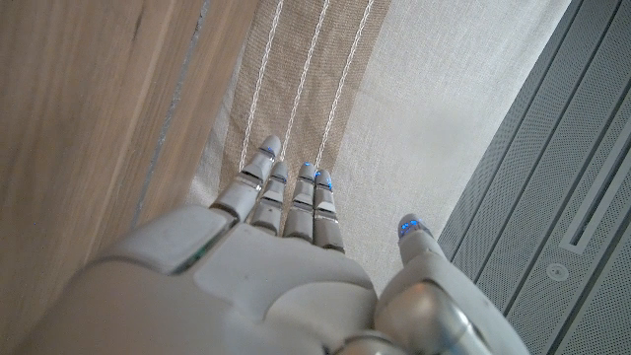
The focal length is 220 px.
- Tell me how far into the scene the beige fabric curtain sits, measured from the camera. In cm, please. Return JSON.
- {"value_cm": 64.7}
